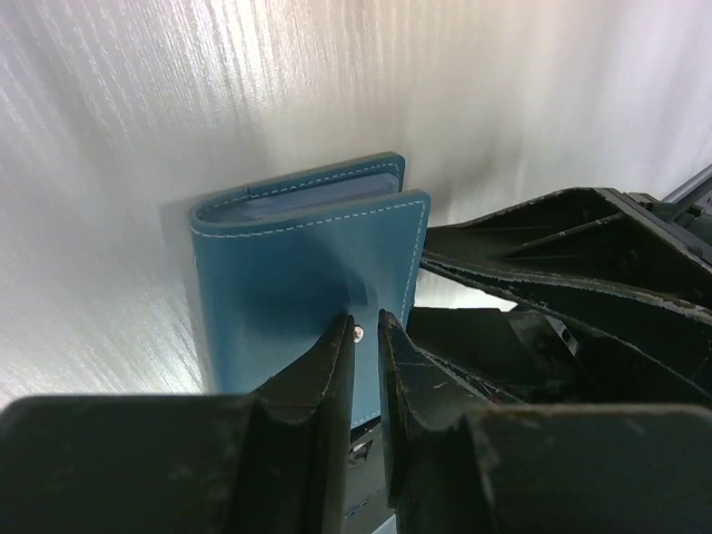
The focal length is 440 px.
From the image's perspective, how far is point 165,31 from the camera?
0.309 feet

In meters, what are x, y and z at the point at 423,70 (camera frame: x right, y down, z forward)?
(0.020, -0.065, 0.142)

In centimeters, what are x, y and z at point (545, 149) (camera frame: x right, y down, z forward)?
(8.9, -5.7, 21.0)

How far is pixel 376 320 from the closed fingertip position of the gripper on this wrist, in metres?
0.006

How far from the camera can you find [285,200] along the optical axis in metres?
0.129

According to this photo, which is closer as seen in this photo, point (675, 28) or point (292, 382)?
point (292, 382)

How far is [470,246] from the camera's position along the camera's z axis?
0.160 m

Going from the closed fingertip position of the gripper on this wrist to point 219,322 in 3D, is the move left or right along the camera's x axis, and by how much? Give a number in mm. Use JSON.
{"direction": "left", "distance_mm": 43}

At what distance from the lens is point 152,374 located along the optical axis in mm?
137

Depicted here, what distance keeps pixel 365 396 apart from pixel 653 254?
112 millimetres

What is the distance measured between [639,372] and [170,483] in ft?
0.542

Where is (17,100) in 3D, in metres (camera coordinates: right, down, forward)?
(-0.068, -0.033, 0.085)

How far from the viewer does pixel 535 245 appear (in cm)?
15.4

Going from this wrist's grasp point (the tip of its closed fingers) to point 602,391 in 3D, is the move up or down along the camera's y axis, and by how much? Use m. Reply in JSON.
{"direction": "down", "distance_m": 0.028}

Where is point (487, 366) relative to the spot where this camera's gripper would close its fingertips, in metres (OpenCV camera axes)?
(0.047, 0.019, 0.017)

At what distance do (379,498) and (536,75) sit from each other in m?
0.258

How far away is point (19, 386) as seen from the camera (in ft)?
0.370

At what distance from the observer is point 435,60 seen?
0.469ft

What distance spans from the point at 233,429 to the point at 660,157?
36.5cm

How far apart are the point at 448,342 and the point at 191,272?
102 millimetres

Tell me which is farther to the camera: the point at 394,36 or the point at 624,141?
the point at 624,141

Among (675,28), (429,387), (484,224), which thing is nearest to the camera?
(429,387)

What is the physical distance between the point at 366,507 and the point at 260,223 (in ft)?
0.753

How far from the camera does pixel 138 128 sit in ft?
0.329

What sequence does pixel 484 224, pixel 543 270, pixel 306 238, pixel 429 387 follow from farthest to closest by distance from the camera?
pixel 484 224 > pixel 543 270 > pixel 306 238 > pixel 429 387

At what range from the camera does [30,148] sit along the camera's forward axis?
0.295ft

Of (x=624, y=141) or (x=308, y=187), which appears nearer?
(x=308, y=187)
